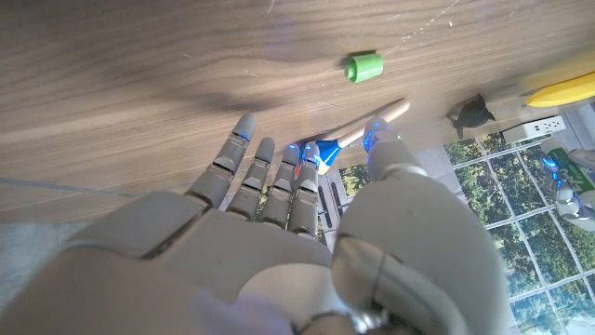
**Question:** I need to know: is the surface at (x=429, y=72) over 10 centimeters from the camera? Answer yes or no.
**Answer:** Yes.

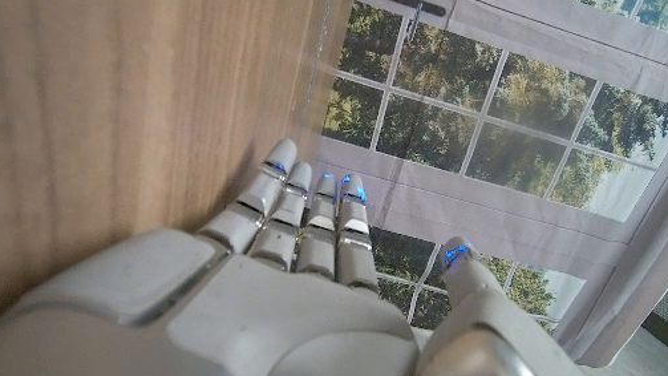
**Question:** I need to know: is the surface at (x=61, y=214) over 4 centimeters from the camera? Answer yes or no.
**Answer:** Yes.

